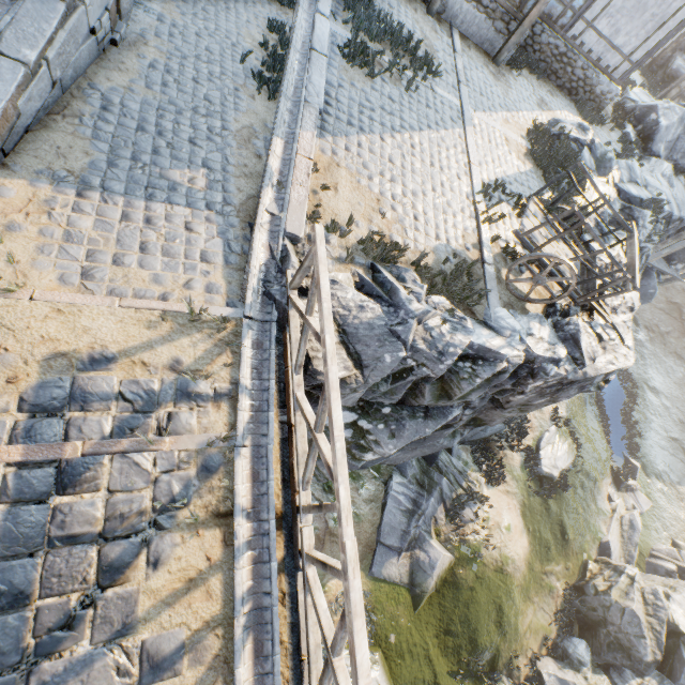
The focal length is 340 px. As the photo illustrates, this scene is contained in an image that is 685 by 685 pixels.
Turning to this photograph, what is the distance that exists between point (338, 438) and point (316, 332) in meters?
1.07

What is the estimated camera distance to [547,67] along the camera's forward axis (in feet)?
40.7

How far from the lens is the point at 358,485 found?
11031 millimetres

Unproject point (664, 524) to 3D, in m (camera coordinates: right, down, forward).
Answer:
(19.66, 11.16, 20.94)

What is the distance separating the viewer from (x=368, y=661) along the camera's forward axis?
2.45 m

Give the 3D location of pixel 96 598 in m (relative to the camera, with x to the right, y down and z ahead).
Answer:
(-2.04, 2.13, 2.85)

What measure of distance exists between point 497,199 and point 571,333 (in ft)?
11.8

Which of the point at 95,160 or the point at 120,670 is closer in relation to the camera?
the point at 120,670

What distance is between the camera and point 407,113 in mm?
7730

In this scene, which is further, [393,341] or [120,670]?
[393,341]

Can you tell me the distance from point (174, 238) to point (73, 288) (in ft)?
4.43

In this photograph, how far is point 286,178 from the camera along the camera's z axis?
5418 mm

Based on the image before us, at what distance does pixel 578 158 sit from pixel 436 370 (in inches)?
351

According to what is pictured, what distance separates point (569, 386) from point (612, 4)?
12.8m

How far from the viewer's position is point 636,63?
477 inches

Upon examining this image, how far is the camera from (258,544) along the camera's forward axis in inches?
136

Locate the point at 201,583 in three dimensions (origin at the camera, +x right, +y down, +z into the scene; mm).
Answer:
(-1306, 2239, 3178)

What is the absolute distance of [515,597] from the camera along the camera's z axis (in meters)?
13.2

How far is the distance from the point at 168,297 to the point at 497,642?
51.9 feet

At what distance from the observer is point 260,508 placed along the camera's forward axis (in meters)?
3.58

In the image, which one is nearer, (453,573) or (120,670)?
(120,670)

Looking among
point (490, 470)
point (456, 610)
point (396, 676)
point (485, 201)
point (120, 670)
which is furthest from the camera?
point (490, 470)

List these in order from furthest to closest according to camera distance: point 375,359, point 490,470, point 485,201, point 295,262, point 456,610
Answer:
point 490,470 → point 456,610 → point 485,201 → point 375,359 → point 295,262
